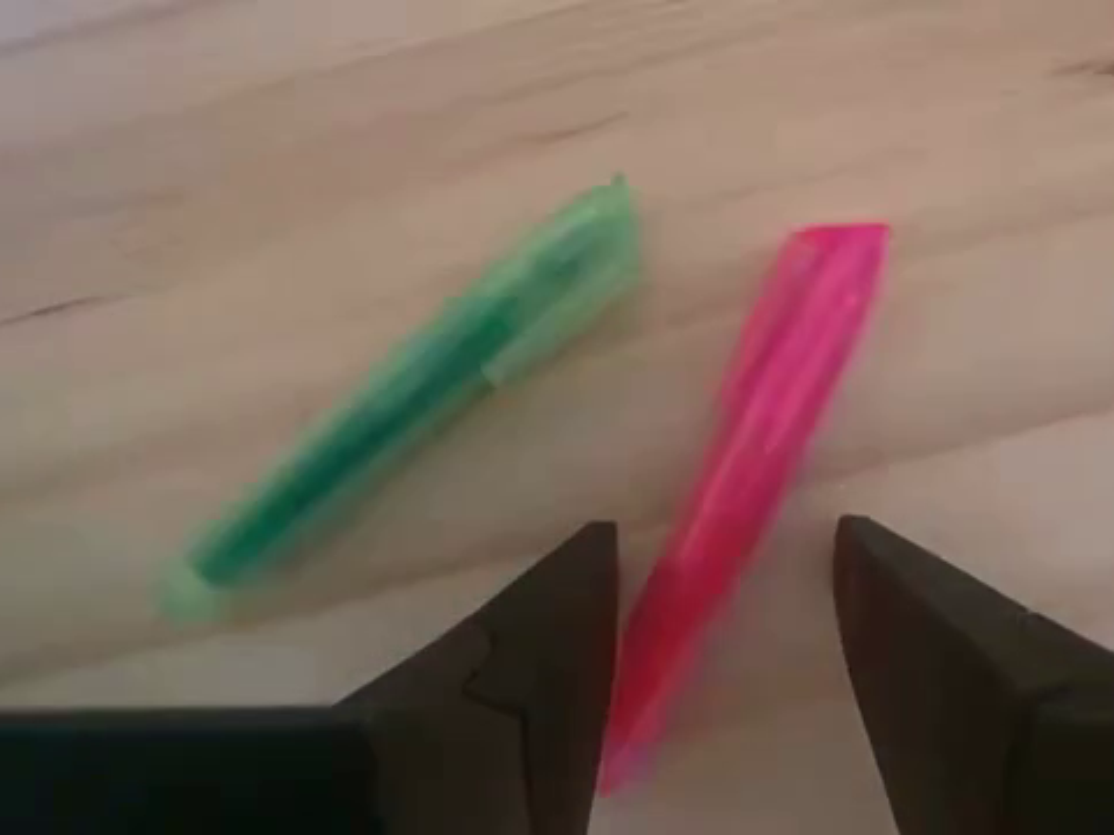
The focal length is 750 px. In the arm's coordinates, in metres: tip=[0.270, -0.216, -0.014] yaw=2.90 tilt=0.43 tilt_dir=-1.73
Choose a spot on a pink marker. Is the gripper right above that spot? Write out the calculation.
Pink marker: pixel (760, 430)
Where the gripper would land: (737, 549)
Offset right in the image ≈ 0.003 m
Offset up in the image ≈ 0.017 m
Image right, in the arm's axes = (cos(yaw), sin(yaw)) = (cos(2.90), sin(2.90)) = (-0.971, 0.239)
Image up, in the arm's axes = (-sin(yaw), cos(yaw)) = (-0.239, -0.971)
Move = offset right · image right + offset up · image up = 0.003 · (-0.971, 0.239) + 0.017 · (-0.239, -0.971) = (-0.007, -0.016) m
Goal = tip + move = (0.270, -0.216) + (-0.007, -0.016) = (0.263, -0.232) m
Length of the move = √((-0.007)² + (-0.016)²) = 0.017 m
Lined up (within 0.02 m)? 0.017 < 0.02, so yes
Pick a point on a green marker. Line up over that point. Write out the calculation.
Green marker: pixel (423, 395)
Where the gripper would land: (737, 549)
Offset right in the image ≈ -0.046 m
Offset up in the image ≈ 0.023 m
Image right, in the arm's axes = (cos(yaw), sin(yaw)) = (cos(2.90), sin(2.90)) = (-0.971, 0.239)
Image up, in the arm's axes = (-sin(yaw), cos(yaw)) = (-0.239, -0.971)
Move = offset right · image right + offset up · image up = -0.046 · (-0.971, 0.239) + 0.023 · (-0.239, -0.971) = (0.039, -0.033) m
Goal = tip + move = (0.270, -0.216) + (0.039, -0.033) = (0.309, -0.249) m
Length of the move = √(0.039² + (-0.033)²) = 0.051 m
Lined up before moving (within 0.02 m)? 0.051 ≥ 0.02, so no
